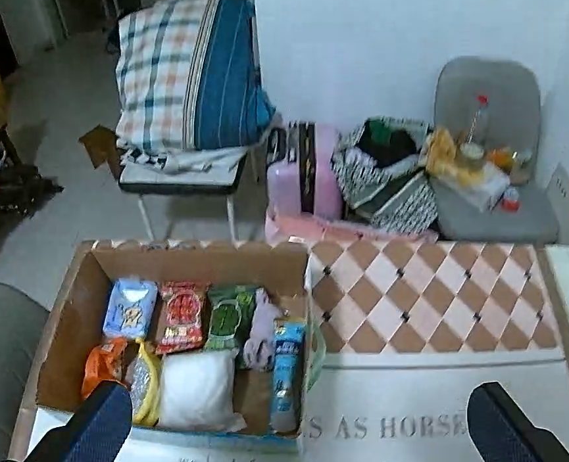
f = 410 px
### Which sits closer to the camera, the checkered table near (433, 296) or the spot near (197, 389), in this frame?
the spot near (197, 389)

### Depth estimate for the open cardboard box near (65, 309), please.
49 cm

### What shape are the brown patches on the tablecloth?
diamonds

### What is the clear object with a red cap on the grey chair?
a plastic bottle

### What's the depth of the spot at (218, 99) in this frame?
120 cm

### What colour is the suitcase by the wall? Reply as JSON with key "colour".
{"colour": "pink"}

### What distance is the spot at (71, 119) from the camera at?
243 cm

